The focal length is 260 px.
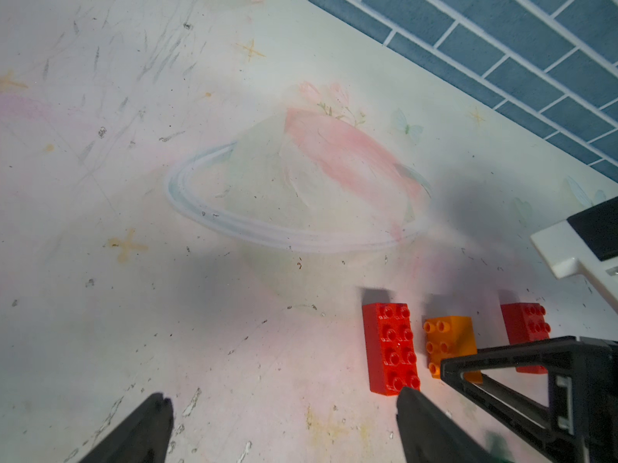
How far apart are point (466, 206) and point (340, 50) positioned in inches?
8.94

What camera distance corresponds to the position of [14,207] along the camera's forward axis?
14.4cm

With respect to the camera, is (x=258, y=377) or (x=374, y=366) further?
(x=374, y=366)

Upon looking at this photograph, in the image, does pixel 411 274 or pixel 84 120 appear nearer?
pixel 84 120

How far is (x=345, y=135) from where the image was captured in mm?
283

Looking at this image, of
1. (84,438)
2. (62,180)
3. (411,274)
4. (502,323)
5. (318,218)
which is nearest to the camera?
(84,438)

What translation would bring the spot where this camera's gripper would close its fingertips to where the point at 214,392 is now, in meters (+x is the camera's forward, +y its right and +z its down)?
(0.066, -0.052, 0.041)

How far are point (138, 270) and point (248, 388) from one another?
0.343ft

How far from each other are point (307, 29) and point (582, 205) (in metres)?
0.479

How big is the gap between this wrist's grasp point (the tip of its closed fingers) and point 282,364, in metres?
0.096

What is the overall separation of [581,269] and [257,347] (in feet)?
0.631

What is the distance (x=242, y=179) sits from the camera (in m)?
0.216

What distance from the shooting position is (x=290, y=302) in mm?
198

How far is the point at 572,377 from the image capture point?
0.480 feet

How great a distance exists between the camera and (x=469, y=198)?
334mm

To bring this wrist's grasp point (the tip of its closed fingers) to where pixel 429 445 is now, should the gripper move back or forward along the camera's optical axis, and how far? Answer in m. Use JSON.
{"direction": "back", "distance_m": 0.018}

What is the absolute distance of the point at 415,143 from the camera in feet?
1.072

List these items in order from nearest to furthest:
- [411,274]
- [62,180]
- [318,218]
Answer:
[62,180] < [318,218] < [411,274]

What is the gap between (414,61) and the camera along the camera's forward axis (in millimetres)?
408

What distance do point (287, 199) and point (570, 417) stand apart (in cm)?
20.8

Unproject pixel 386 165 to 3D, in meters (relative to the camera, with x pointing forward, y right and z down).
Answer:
(0.293, 0.081, -0.065)

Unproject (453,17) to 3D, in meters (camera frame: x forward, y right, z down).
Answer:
(0.358, 0.176, -0.247)

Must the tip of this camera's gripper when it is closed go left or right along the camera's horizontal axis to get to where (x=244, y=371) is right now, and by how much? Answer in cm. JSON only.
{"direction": "left", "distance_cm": 3.5}

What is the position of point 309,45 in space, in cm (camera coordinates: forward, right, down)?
(30.5, -0.1, -19.4)

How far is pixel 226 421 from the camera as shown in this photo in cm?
15.5

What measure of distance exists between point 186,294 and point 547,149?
0.561 metres

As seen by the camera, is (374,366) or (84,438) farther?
(374,366)
